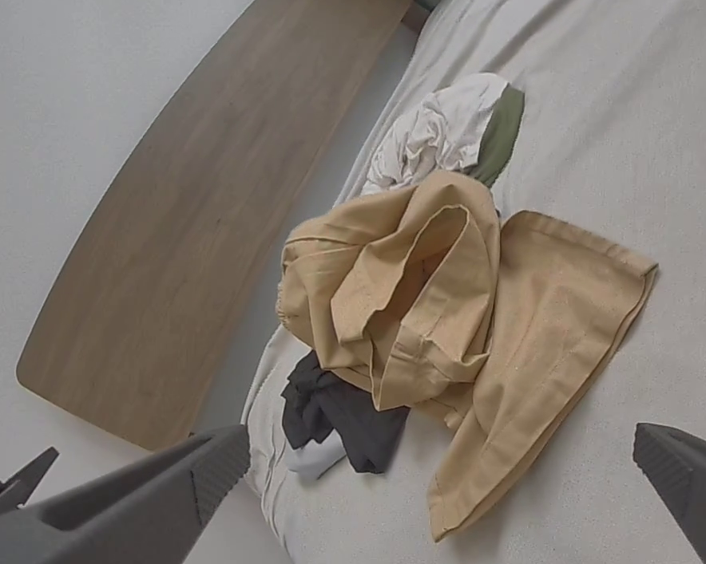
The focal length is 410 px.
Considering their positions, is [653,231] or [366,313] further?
[366,313]

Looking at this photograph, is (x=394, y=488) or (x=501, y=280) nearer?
(x=501, y=280)

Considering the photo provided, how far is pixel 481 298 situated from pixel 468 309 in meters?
0.01

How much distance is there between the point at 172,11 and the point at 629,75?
3.815 ft

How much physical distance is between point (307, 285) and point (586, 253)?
26.5cm

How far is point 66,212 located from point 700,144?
1.11 metres

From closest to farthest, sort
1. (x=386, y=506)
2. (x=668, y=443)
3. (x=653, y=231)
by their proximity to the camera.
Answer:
(x=668, y=443), (x=653, y=231), (x=386, y=506)

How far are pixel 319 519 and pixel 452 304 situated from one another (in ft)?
1.06

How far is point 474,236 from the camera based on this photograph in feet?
0.99

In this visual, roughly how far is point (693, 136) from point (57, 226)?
110.9 cm

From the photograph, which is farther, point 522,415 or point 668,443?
point 522,415

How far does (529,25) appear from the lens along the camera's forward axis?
483mm

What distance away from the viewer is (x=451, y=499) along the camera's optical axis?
260 mm

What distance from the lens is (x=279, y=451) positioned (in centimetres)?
64.5

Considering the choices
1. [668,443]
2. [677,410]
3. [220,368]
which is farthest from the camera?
[220,368]

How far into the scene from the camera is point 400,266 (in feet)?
1.21

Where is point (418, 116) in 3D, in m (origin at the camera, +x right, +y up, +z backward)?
(0.089, 0.234, -0.554)

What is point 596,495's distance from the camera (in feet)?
0.64

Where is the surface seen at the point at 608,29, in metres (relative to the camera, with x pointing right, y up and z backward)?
(0.267, 0.269, -0.334)

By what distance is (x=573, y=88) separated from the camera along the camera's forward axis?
1.185 ft

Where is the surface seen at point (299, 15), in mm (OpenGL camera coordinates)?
(-181, 741, -1038)

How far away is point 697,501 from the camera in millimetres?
60

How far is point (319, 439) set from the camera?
1.547ft
